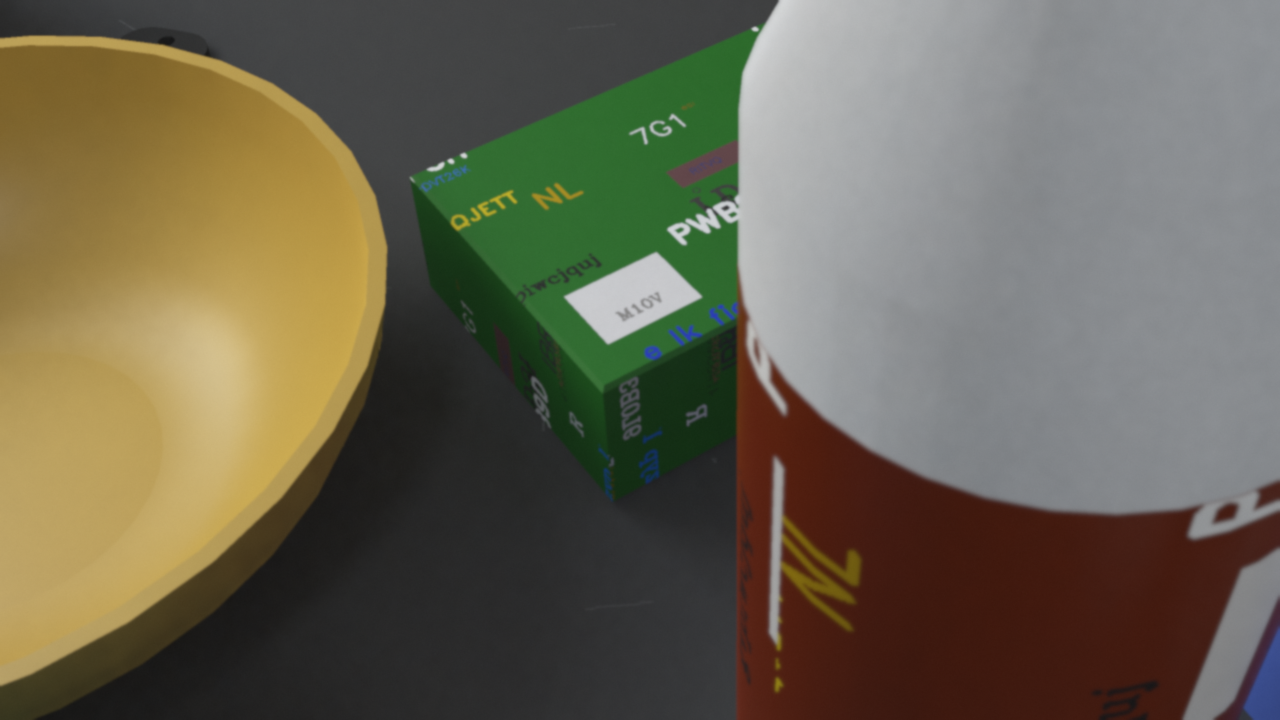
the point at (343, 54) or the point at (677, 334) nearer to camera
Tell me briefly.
The point at (677, 334) sits closer.
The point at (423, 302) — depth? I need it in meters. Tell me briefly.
Maybe 0.309 m.
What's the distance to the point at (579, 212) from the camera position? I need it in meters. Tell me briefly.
0.281 m from the camera.
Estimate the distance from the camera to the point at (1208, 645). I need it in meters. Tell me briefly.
It's roughly 0.147 m from the lens.
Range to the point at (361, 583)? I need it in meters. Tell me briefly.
Roughly 0.263 m from the viewpoint.
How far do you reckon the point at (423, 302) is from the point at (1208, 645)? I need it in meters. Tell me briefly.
approx 0.191 m
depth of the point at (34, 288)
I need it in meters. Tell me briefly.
Its depth is about 0.306 m.
